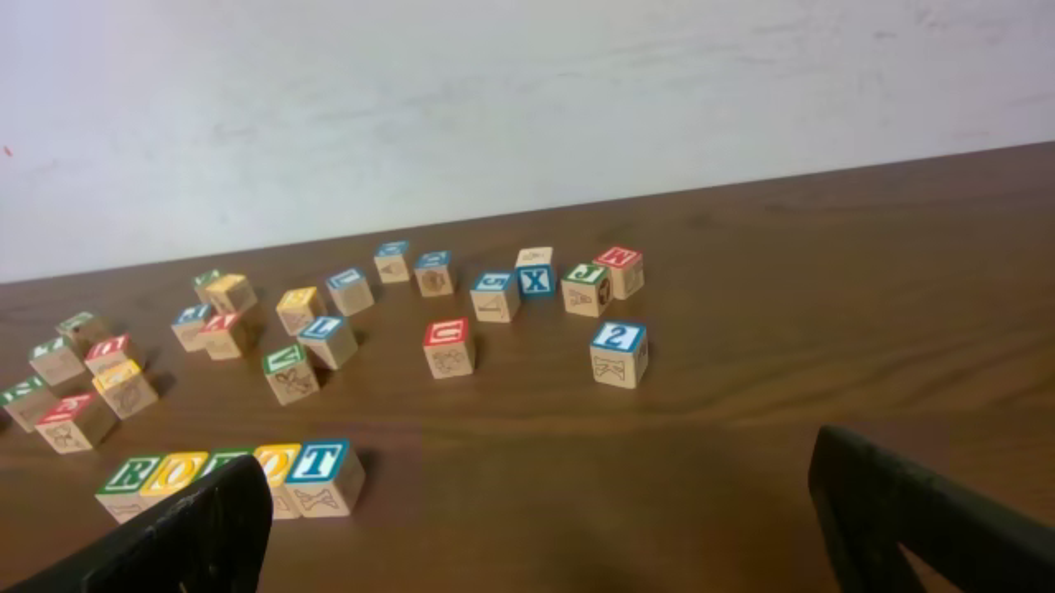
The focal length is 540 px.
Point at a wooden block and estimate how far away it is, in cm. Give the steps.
Location: (620, 340)
Edge pixels: (618, 323), (618, 386)
Size in the image = 386 - 323 = 63 px
Physical size ≈ 4.1 cm
Depth = focal length · physical size / size in the image = 540 · 4.1 / 63 = 35.1 cm
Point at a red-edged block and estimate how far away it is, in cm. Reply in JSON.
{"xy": [449, 331], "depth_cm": 38.5}
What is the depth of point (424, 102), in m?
0.569
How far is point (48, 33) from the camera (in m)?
0.562
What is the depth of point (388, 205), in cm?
63.5
